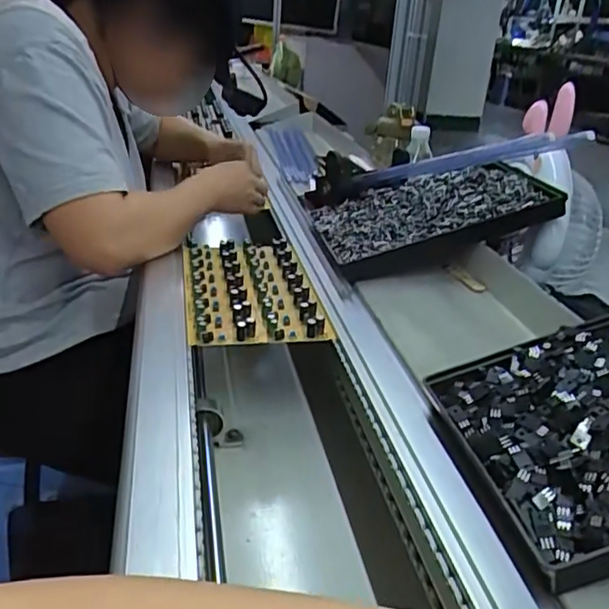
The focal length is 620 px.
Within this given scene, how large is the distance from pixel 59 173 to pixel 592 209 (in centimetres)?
67.2

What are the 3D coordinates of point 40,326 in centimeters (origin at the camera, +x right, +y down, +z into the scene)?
(-33.7, 2.8, 78.7)

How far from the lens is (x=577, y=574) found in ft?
1.12

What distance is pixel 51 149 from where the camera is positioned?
27.07 inches

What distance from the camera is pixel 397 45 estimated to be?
4.977 feet

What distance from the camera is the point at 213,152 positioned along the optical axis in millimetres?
1114

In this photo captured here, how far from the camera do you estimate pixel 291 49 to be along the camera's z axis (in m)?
2.29

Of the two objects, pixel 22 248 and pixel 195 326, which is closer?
pixel 195 326

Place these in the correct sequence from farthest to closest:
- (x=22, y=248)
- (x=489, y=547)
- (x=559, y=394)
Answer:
1. (x=22, y=248)
2. (x=559, y=394)
3. (x=489, y=547)

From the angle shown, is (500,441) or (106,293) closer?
(500,441)

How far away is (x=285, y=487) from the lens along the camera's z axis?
0.70m

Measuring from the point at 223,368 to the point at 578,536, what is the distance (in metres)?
0.55

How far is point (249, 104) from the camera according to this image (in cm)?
92.3

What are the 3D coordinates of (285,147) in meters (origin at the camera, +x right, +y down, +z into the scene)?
(-0.043, -0.364, 1.431)

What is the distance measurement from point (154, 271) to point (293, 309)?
19.2 cm

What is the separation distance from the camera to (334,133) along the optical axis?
1.49 meters

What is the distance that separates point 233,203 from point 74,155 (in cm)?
24.6

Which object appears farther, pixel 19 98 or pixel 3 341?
pixel 3 341

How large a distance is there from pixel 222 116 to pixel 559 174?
1.03 meters

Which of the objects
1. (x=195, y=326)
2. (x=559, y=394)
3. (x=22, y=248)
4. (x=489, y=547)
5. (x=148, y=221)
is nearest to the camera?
(x=489, y=547)

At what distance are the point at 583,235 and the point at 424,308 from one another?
10.90 inches

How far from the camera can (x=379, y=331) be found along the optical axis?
2.032 ft

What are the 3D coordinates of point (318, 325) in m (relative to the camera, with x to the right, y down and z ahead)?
(0.014, 0.021, 0.616)
